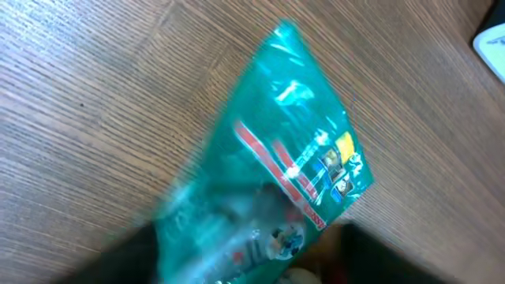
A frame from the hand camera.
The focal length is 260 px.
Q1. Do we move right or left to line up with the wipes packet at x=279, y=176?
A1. Right for the wipes packet at x=279, y=176.

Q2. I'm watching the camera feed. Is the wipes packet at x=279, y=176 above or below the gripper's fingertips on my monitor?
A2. The wipes packet at x=279, y=176 appears above the gripper's fingertips in the image.

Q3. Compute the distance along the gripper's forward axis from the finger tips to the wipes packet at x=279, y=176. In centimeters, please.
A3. Close to 6.7 cm.

